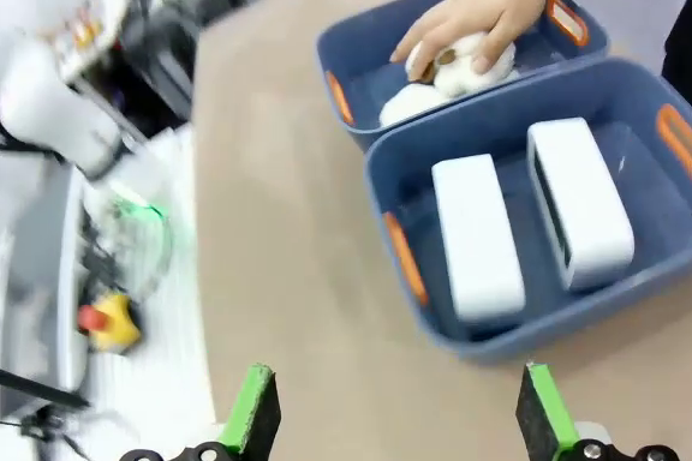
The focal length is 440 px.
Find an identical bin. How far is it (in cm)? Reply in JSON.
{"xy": [359, 41], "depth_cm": 47.1}
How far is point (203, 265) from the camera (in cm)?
48.4
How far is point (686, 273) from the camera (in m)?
0.286
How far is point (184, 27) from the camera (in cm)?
156.2
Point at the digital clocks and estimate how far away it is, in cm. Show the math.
Position in the image: (477, 243)
Opposite edges: (444, 244), (512, 233)
Apparent span = sqrt((512 - 444)^2 + (244 - 233)^2) = 69 px
Actual span ≈ 5.0 cm
Depth = focal length * actual span / apparent span = 440 * 5.0 / 69 = 31.9 cm
